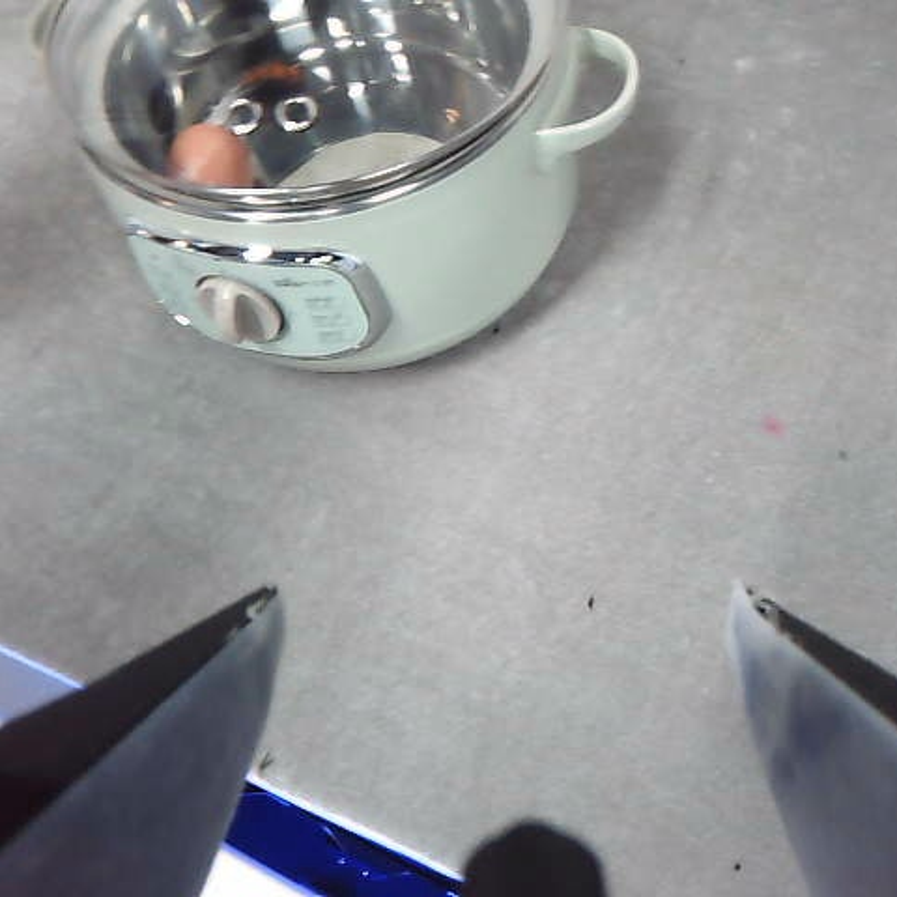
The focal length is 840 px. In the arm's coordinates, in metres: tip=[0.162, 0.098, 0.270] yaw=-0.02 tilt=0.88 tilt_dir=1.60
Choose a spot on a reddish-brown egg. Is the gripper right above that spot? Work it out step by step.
Reddish-brown egg: pixel (210, 154)
Going straight down, the gripper lands at: (543, 802)
Offset right in the picture ≈ -0.165 m
Offset up in the picture ≈ 0.289 m
Picture right, in the arm's axes = (cos(yaw), sin(yaw)) = (cos(-0.02), sin(-0.02)) = (1.000, -0.020)
Picture up, in the arm's axes = (-sin(yaw), cos(yaw)) = (0.020, 1.000)
Move = offset right * picture right + offset up * picture up = -0.165 * (1.000, -0.020) + 0.289 * (0.020, 1.000) = (-0.159, 0.292) m
New position = tip + move = (0.162, 0.098) + (-0.159, 0.292) = (0.003, 0.390) m
Distance to move = sqrt((-0.159)^2 + 0.292^2) = 0.332 m
Lined up (within 0.02 m)? 0.332 >= 0.02, so no
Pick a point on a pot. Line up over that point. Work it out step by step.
Pot: pixel (453, 245)
Going straight down, the gripper lands at: (543, 802)
Offset right in the picture ≈ -0.039 m
Offset up in the picture ≈ 0.219 m
Picture right, in the arm's axes = (cos(yaw), sin(yaw)) = (cos(-0.02), sin(-0.02)) = (1.000, -0.020)
Picture up, in the arm's axes = (-sin(yaw), cos(yaw)) = (0.020, 1.000)
Move = offset right * picture right + offset up * picture up = -0.039 * (1.000, -0.020) + 0.219 * (0.020, 1.000) = (-0.035, 0.220) m
New position = tip + move = (0.162, 0.098) + (-0.035, 0.220) = (0.127, 0.318) m
Distance to move = sqrt((-0.035)^2 + 0.220^2) = 0.223 m
Lined up before moving (within 0.02 m)? 0.223 >= 0.02, so no
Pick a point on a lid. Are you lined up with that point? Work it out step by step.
Lid: pixel (378, 77)
Going straight down, the gripper lands at: (543, 802)
Offset right in the picture ≈ -0.094 m
Offset up in the picture ≈ 0.376 m
Picture right, in the arm's axes = (cos(yaw), sin(yaw)) = (cos(-0.02), sin(-0.02)) = (1.000, -0.020)
Picture up, in the arm's axes = (-sin(yaw), cos(yaw)) = (0.020, 1.000)
Move = offset right * picture right + offset up * picture up = -0.094 * (1.000, -0.020) + 0.376 * (0.020, 1.000) = (-0.086, 0.378) m
New position = tip + move = (0.162, 0.098) + (-0.086, 0.378) = (0.076, 0.476) m
Distance to move = sqrt((-0.086)^2 + 0.378^2) = 0.388 m
Lined up (within 0.02 m)? 0.388 >= 0.02, so no
